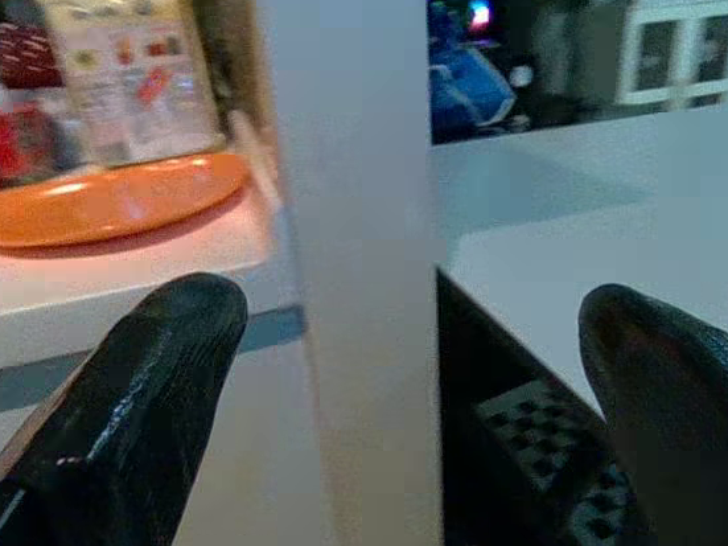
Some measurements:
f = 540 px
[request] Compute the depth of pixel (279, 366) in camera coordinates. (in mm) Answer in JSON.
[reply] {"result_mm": 384}
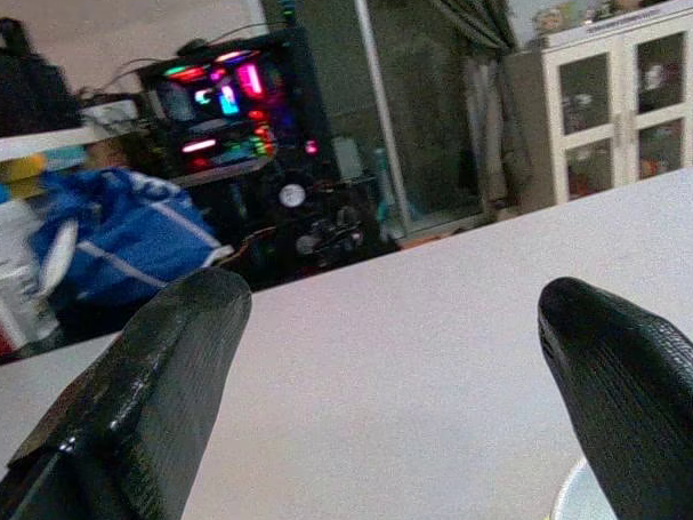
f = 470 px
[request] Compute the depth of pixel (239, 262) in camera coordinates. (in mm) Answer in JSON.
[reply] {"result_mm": 860}
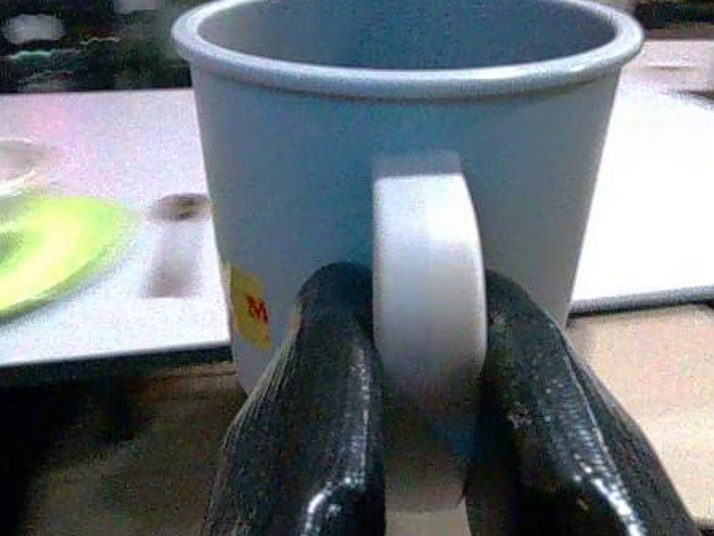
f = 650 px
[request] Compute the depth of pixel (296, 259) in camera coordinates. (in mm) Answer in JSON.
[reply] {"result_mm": 108}
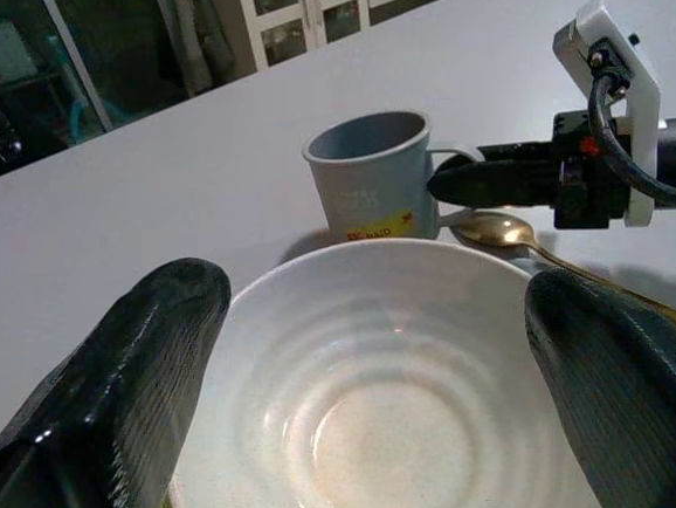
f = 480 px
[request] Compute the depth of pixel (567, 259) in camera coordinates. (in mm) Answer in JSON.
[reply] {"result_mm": 289}
